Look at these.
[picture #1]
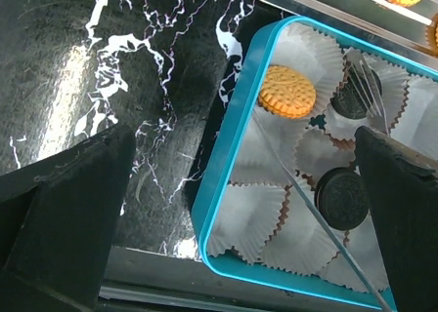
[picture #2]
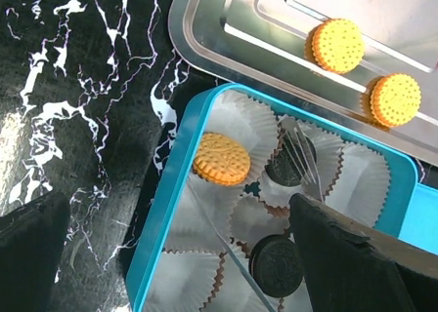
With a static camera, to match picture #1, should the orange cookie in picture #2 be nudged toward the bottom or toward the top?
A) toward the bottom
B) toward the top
B
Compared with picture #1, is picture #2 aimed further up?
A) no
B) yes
B
